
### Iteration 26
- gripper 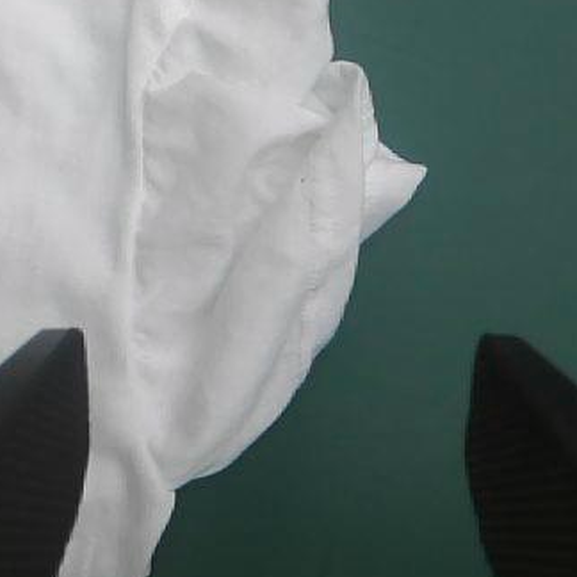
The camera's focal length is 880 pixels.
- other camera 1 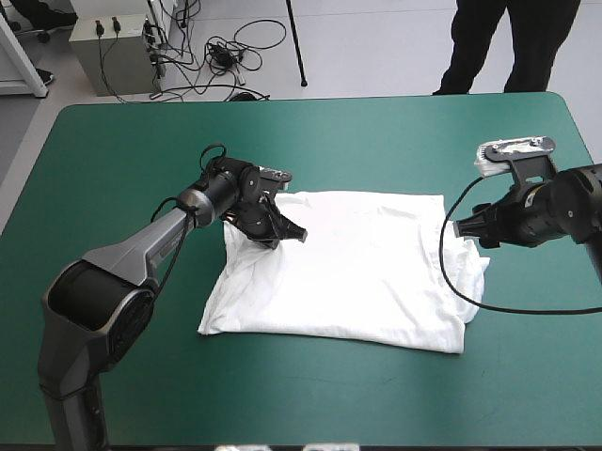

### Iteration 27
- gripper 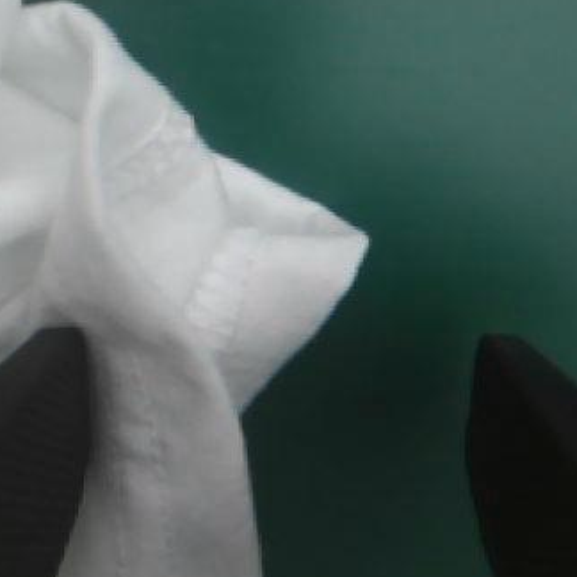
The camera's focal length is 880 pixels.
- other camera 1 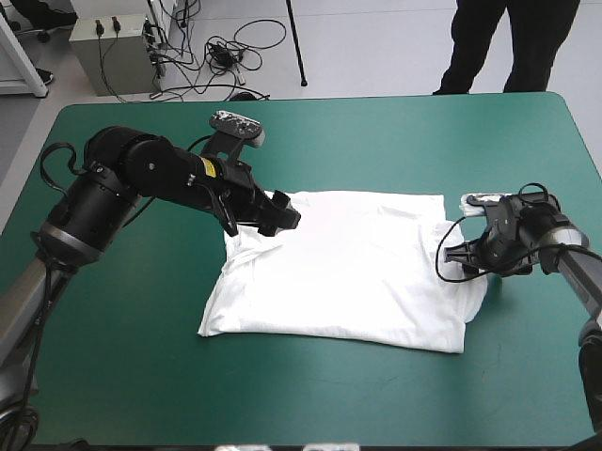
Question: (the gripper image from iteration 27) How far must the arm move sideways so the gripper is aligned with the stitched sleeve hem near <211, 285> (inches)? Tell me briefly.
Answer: Best guess: 0.4 inches to the left.

